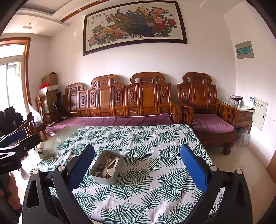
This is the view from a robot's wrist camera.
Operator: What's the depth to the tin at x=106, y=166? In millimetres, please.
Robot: 495 millimetres from the camera.
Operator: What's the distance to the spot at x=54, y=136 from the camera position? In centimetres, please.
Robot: Looks like 84.2 centimetres.
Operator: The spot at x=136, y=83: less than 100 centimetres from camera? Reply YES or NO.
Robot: NO.
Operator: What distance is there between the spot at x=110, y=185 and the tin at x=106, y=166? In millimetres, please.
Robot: It comes to 119 millimetres.
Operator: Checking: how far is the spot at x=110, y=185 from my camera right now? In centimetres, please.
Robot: It's about 39.6 centimetres away.
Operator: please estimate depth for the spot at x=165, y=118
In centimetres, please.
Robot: Estimated at 137.2 centimetres.
